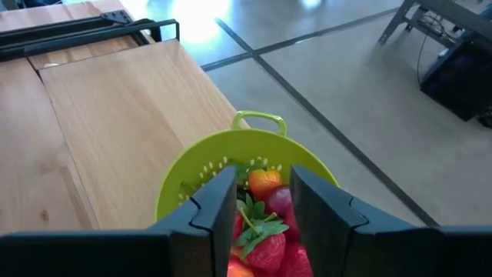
As seen in the photo, from the lime-green produce basket seen at 241,145 the gripper is off to the right.
the on-screen vertical direction for getting the lime-green produce basket seen at 241,145 to the red strawberry seen at 264,258 is down
